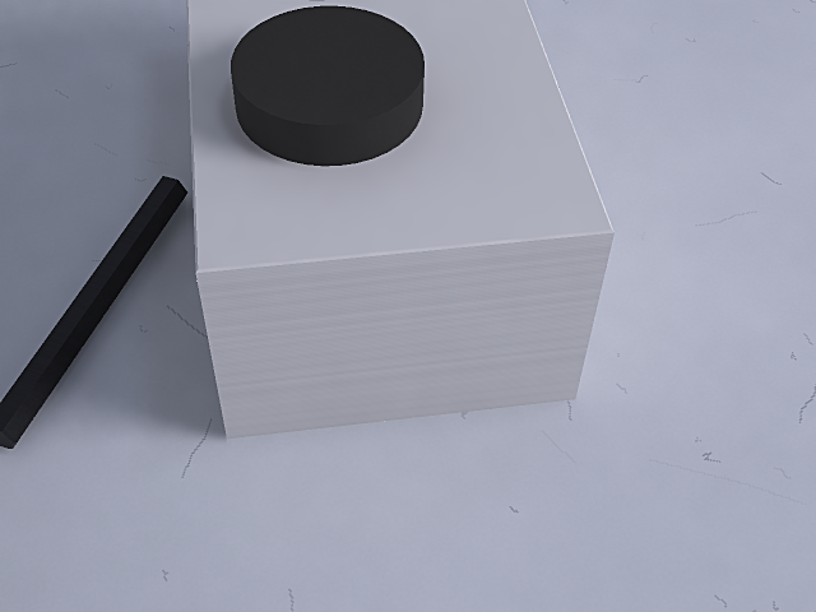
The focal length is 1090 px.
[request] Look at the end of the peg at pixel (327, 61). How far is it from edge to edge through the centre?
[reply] 4.0 cm.
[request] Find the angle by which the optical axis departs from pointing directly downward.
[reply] 41°.
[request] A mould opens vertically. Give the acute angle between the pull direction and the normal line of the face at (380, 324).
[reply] 90°.
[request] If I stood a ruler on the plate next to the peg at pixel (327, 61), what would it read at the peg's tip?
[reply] 1.1 cm.
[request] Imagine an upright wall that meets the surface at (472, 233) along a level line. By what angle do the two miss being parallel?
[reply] 90°.
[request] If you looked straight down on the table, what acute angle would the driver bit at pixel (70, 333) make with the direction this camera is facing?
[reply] 17°.
